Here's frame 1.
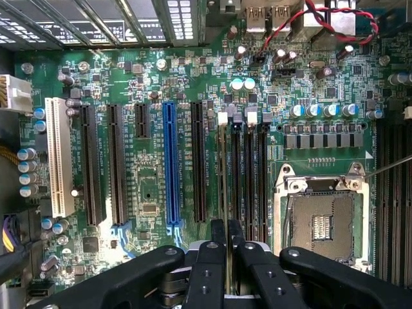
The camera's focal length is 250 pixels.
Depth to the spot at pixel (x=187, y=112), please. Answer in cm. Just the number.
19.5
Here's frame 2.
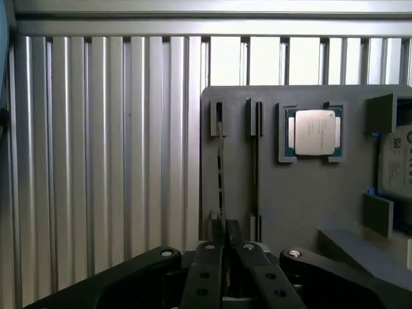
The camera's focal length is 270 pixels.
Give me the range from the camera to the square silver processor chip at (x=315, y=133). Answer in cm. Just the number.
24.9
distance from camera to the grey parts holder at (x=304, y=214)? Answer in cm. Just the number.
26.7
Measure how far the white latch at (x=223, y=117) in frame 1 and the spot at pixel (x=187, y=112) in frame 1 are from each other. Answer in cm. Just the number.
3.2
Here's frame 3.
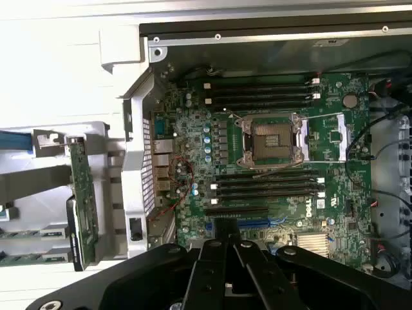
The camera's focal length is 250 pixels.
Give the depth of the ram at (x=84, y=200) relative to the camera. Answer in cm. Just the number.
32.0
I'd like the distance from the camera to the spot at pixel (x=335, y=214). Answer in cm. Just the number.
36.6
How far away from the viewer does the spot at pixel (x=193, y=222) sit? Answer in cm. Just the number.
36.8
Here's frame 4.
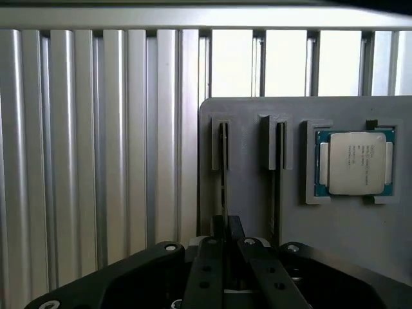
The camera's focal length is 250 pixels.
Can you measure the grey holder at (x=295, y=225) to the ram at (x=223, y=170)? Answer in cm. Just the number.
7.4
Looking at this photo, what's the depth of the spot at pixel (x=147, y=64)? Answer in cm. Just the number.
19.1
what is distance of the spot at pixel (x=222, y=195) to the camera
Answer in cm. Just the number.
18.3
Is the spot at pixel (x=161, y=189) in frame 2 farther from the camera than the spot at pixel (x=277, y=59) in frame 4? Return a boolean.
True
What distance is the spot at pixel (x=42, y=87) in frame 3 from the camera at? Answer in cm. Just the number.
37.8
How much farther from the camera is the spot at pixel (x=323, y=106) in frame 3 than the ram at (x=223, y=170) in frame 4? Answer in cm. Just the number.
19.2
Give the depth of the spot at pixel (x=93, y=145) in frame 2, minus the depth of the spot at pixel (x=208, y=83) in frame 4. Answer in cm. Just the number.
8.3
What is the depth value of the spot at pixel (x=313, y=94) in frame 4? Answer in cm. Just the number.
18.9
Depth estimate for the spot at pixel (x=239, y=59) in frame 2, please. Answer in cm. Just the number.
26.8
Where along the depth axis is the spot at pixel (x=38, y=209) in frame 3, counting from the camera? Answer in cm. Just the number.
37.7
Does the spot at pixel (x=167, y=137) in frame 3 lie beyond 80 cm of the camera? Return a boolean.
False
